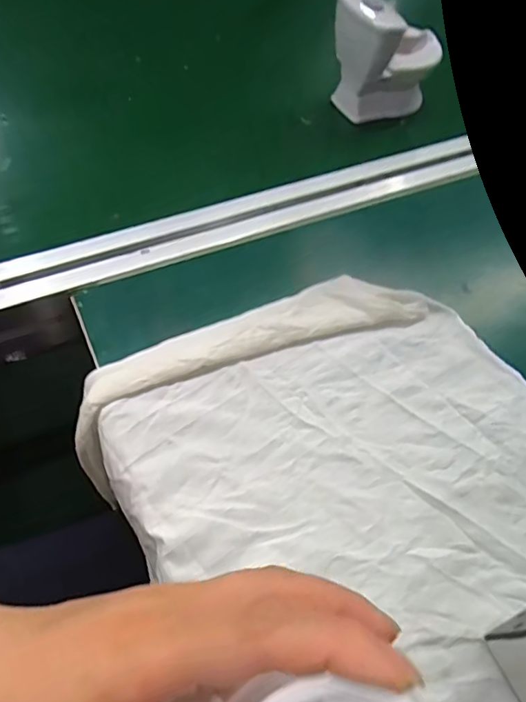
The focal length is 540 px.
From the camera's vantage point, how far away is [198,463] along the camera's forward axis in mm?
318

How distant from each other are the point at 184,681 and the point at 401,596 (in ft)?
0.56

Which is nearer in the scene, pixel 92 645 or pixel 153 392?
pixel 92 645

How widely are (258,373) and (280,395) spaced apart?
2.1 centimetres

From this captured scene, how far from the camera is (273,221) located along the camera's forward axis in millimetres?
429

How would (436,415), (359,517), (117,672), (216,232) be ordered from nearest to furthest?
(117,672) → (359,517) → (436,415) → (216,232)

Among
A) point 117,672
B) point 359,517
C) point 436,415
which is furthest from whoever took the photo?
point 436,415

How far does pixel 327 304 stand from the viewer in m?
0.38

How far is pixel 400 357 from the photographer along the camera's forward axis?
369mm

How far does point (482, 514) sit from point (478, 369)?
0.325ft

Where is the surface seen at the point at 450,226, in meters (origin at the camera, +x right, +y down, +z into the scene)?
(0.467, -0.310, 1.350)

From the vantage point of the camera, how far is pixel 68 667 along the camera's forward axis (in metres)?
0.16

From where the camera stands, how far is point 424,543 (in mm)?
307

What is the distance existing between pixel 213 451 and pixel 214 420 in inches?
0.80

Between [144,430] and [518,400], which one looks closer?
[144,430]

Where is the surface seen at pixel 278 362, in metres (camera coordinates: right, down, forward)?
(0.010, 0.008, 0.359)

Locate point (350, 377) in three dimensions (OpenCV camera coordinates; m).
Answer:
(0.058, 0.018, 0.359)

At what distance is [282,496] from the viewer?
312 mm

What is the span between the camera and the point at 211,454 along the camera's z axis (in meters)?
0.32

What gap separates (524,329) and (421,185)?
1.34 m

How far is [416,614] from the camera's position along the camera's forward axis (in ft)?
0.94

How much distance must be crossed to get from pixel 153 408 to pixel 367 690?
0.705 feet

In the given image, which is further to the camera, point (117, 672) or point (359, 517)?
point (359, 517)
